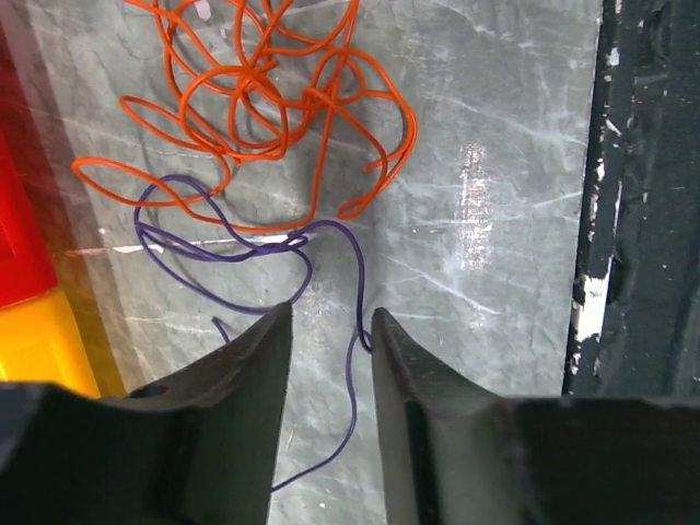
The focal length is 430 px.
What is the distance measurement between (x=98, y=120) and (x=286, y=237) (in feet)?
0.27

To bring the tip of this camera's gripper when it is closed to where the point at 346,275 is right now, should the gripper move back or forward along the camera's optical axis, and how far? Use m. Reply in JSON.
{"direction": "forward", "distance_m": 0.029}

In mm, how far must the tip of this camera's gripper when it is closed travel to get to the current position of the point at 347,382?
60

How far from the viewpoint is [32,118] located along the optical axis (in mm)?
163

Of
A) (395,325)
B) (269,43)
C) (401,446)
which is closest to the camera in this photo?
(401,446)

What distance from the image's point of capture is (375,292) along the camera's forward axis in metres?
0.18

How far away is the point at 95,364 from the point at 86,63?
132 mm

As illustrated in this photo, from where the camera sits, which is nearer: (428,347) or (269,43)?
(269,43)

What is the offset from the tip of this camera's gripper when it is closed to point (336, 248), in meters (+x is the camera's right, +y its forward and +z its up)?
(0.001, 0.025, 0.024)

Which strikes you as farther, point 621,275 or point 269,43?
point 621,275

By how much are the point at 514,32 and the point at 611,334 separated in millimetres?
127

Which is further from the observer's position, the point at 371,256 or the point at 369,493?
the point at 369,493

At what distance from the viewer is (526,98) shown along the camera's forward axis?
150mm

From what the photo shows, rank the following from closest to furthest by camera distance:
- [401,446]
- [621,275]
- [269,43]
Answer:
[401,446] < [269,43] < [621,275]

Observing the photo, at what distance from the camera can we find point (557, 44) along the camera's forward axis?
0.14 m

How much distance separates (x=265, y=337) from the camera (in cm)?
11.0

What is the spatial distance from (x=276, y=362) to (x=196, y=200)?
0.08 meters

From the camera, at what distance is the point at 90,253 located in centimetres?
18.2

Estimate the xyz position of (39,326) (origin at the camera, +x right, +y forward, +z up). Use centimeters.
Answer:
(-11.3, 15.4, -2.2)

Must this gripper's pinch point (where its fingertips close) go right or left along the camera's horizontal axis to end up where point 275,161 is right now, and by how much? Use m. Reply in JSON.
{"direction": "left", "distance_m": 0.022}

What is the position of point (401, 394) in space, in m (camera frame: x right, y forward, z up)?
(0.010, 0.077, -0.023)

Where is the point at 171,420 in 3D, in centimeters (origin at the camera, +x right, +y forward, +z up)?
(-2.1, 5.1, -1.9)

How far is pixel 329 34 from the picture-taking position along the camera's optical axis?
14.6 cm

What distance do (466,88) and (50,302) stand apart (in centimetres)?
16.9

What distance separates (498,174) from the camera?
6.31 inches

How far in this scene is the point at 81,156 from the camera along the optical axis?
6.57 inches

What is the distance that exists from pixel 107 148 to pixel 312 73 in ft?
0.28
